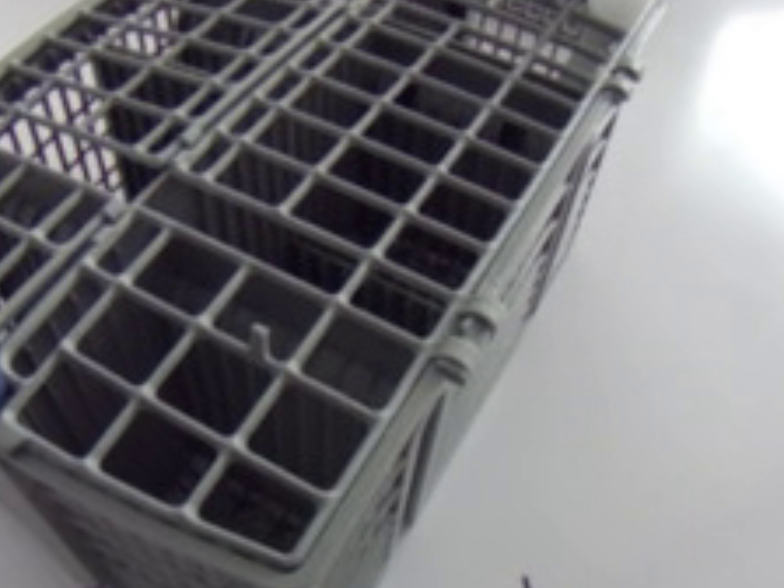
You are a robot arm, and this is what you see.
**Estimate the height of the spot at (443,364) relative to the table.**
~12.0 centimetres

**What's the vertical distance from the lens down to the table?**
~23.8 centimetres

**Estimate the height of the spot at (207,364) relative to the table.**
~11.4 centimetres

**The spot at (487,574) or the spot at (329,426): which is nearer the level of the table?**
The spot at (487,574)

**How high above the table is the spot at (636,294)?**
~0.0 centimetres

